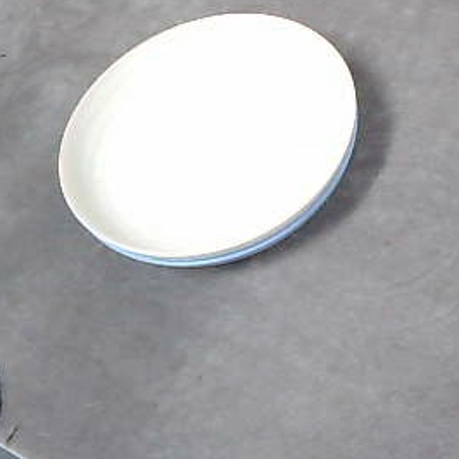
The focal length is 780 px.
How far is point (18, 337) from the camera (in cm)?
48.9
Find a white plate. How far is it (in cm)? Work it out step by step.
Location: (211, 140)
Opposite edges: (73, 209), (348, 72)
Apparent span = √((348 − 73)² + (209 − 72)²) = 307 px
True span ≈ 19.7 cm
Distance from the camera = focal length × true span / apparent span = 780 × 19.7 / 307 = 50.1 cm
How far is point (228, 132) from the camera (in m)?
0.53
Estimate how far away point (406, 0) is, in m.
0.57
